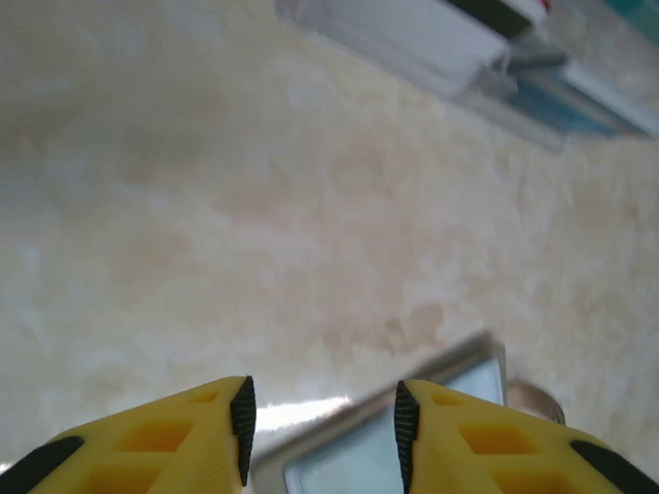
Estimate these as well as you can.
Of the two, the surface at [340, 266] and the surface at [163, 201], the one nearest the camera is the surface at [163, 201].
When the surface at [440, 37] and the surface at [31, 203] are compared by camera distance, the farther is the surface at [440, 37].
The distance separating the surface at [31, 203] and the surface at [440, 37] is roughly 170 mm.
